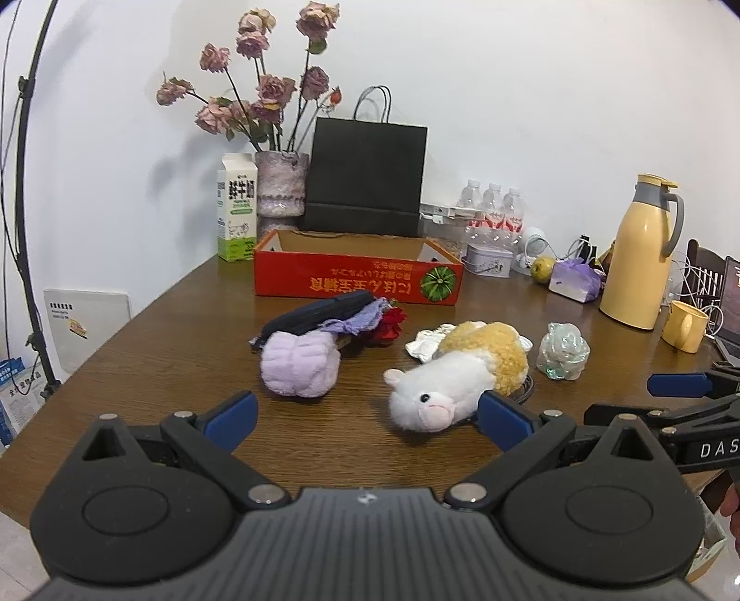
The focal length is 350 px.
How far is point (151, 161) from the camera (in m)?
0.750
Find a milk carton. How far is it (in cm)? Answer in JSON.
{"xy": [237, 178], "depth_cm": 64.9}
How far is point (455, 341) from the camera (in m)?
0.273
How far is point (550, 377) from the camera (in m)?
0.351
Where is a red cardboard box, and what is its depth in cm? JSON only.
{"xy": [294, 264], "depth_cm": 50.3}
